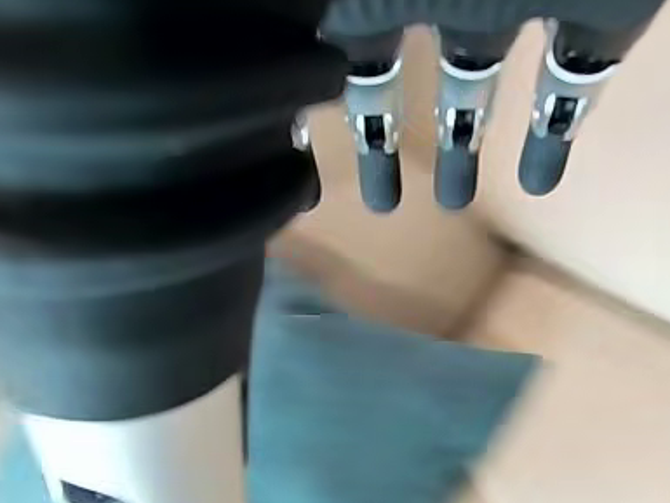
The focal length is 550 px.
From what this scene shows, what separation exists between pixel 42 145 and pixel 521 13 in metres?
0.07

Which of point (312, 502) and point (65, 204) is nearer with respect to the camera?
point (65, 204)

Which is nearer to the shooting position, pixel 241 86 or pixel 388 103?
pixel 241 86

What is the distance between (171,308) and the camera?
0.07m

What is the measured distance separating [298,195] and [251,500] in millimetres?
513

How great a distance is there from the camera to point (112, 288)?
5.8cm

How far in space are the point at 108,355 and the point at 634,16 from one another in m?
0.09

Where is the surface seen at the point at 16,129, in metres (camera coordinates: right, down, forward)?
(-0.027, -0.010, 0.049)

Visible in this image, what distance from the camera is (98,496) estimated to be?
0.08 metres

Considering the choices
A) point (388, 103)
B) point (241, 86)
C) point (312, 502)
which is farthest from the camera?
point (312, 502)

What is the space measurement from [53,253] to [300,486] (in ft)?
1.68

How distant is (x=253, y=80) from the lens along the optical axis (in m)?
0.06

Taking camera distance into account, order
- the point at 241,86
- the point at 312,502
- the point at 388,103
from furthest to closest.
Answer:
the point at 312,502 > the point at 388,103 > the point at 241,86

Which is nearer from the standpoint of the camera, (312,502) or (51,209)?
(51,209)

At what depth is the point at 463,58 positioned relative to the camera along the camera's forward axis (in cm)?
14.6

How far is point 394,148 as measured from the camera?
185 mm

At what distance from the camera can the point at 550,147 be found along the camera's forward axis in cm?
17.3

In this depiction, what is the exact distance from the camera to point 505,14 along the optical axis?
8.3cm

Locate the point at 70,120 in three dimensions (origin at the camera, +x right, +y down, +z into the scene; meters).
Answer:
(-0.022, -0.011, 0.049)

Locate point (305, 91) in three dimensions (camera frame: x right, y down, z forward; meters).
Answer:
(-0.003, -0.018, 0.065)

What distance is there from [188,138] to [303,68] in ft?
0.05

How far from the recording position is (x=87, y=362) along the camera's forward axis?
0.07 meters

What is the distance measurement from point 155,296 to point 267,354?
535 millimetres
